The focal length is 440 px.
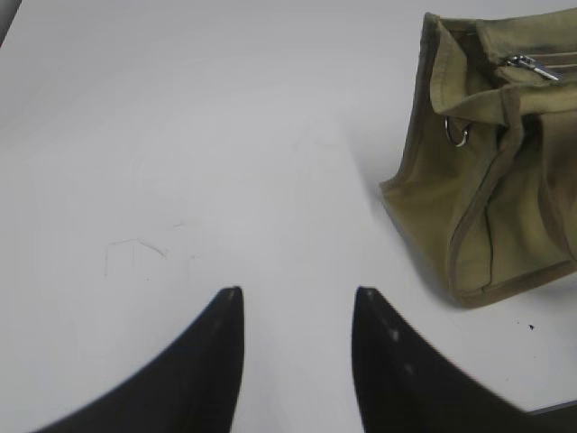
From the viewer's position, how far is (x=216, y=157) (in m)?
0.549

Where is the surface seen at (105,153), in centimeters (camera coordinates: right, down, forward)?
(-22.9, -6.0, 55.7)

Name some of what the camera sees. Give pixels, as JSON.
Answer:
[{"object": "small metal ring", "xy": [457, 133]}]

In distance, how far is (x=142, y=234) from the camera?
471 mm

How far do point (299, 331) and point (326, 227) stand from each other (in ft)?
0.397

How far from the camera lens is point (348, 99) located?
2.047ft

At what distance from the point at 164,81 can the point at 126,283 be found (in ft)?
1.140

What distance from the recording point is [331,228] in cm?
46.9

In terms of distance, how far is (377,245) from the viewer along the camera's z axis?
17.81 inches

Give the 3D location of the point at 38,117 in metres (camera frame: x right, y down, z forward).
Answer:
(-0.339, -0.114, 0.608)

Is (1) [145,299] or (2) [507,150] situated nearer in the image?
(2) [507,150]

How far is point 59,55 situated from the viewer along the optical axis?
714 mm

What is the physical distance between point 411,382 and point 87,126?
60.8 cm

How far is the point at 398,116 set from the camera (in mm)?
595

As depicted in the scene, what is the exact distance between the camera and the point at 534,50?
0.303 m

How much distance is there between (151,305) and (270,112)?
31.0 cm

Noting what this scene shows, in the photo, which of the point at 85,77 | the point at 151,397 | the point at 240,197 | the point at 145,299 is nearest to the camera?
the point at 151,397

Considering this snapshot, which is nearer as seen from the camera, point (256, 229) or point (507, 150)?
point (507, 150)
